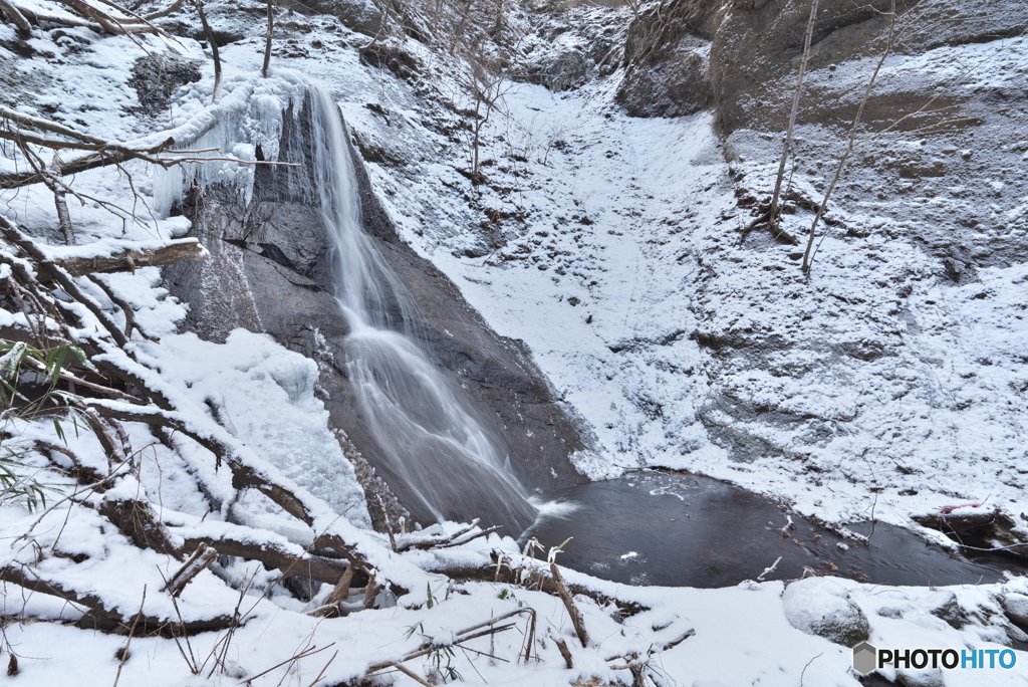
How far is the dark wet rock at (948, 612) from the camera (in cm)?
305.3
